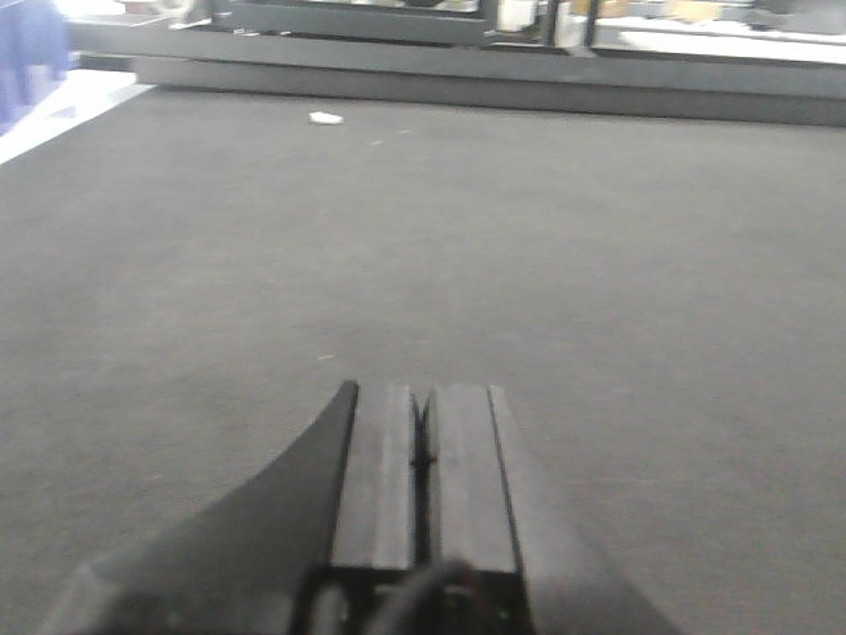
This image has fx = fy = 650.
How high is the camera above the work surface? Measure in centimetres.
20.5
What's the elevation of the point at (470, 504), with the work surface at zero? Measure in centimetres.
14.1
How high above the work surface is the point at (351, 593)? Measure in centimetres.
14.3
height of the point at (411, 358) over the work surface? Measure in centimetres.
0.0
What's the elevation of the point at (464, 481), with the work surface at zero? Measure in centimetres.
14.0
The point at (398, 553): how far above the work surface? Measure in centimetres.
14.3
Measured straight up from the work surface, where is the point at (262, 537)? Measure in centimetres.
14.8
